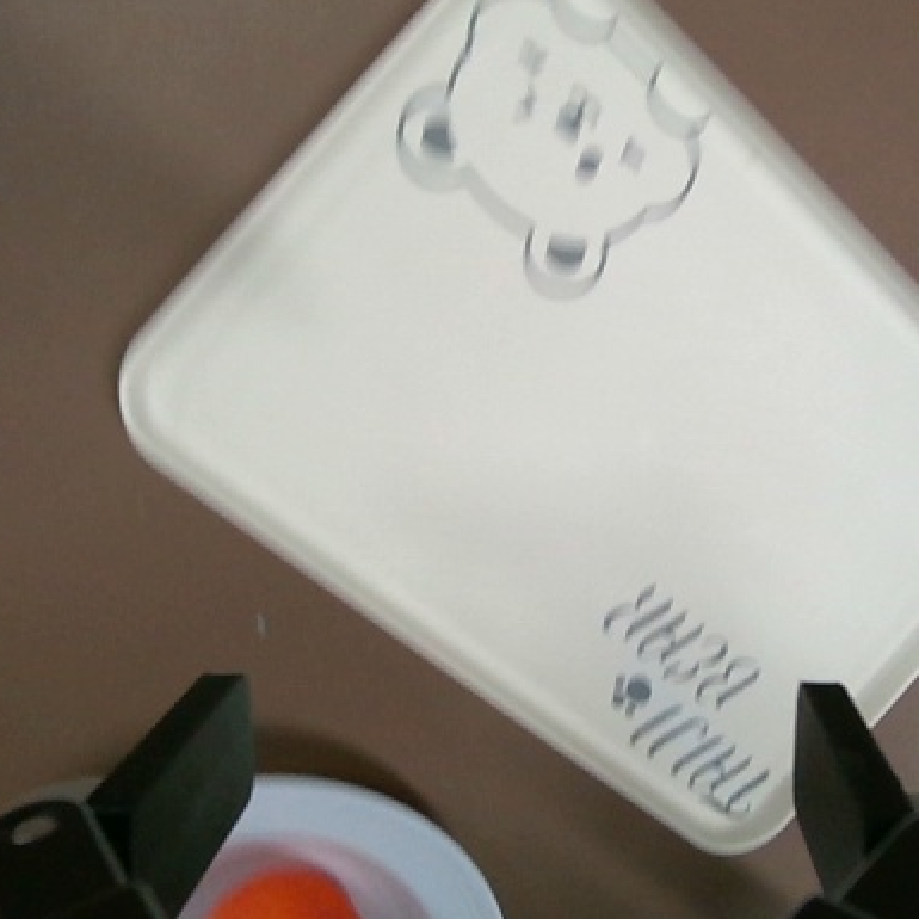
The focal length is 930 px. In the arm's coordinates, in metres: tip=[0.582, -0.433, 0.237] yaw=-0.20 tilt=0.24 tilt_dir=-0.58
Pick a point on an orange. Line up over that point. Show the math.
Orange: pixel (278, 908)
Spot straight below the gripper: (436, 435)
Gap right in the picture ~ -0.077 m
Gap up in the picture ~ -0.190 m
Picture right, in the arm's axes = (cos(yaw), sin(yaw)) = (cos(-0.20), sin(-0.20)) = (0.980, -0.199)
Picture up, in the arm's axes = (-sin(yaw), cos(yaw)) = (0.199, 0.980)
Move = gap right * picture right + gap up * picture up = -0.077 * (0.980, -0.199) + (-0.190) * (0.199, 0.980) = (-0.113, -0.171) m
Goal = tip + move = (0.582, -0.433) + (-0.113, -0.171) = (0.469, -0.604) m
Distance to move = sqrt((-0.113)**2 + (-0.171)**2) = 0.205 m
Lined up before moving (within 0.02 m)? 0.205 >= 0.02, so no
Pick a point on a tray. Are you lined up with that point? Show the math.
Tray: pixel (600, 399)
Spot straight below the gripper: (436, 435)
Gap right in the picture ~ 0.072 m
Gap up in the picture ~ 0.012 m
Picture right, in the arm's axes = (cos(yaw), sin(yaw)) = (cos(-0.20), sin(-0.20)) = (0.980, -0.199)
Picture up, in the arm's axes = (-sin(yaw), cos(yaw)) = (0.199, 0.980)
Move = gap right * picture right + gap up * picture up = 0.072 * (0.980, -0.199) + 0.012 * (0.199, 0.980) = (0.073, -0.003) m
Goal = tip + move = (0.582, -0.433) + (0.073, -0.003) = (0.655, -0.436) m
Distance to move = sqrt(0.073**2 + (-0.003)**2) = 0.073 m
Lined up (within 0.02 m)? 0.073 >= 0.02, so no
